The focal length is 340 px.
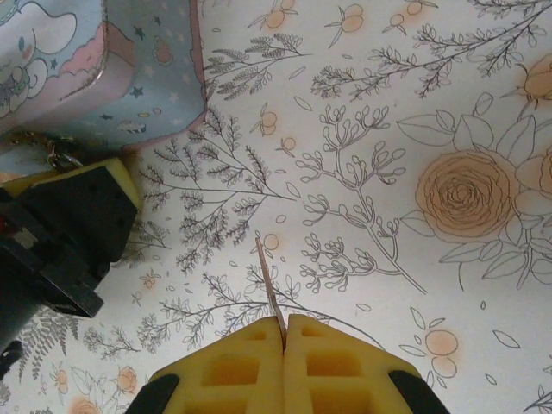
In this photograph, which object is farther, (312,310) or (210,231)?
(210,231)

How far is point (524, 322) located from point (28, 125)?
0.251 meters

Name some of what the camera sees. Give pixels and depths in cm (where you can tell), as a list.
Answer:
- floral worktop (388, 103): 16.4 cm
- key (268, 280)

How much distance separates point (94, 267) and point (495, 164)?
21.7cm

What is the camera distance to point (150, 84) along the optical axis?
0.169 m

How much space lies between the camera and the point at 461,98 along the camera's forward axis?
0.149m

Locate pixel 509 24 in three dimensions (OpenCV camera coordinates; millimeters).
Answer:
(99, -78, 143)

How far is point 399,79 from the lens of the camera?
0.531 feet

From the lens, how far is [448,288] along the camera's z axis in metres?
0.146

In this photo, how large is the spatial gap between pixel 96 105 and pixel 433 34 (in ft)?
0.546

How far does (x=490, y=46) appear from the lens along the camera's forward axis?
146 millimetres

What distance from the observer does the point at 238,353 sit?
7.1 centimetres

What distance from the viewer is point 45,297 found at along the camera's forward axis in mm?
176

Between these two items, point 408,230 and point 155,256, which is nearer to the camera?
point 408,230

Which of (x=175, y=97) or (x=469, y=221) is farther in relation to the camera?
(x=175, y=97)

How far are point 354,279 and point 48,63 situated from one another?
0.186 meters

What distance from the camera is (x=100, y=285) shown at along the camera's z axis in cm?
24.7

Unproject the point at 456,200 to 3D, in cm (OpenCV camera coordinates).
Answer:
(7.8, -0.3, 14.7)
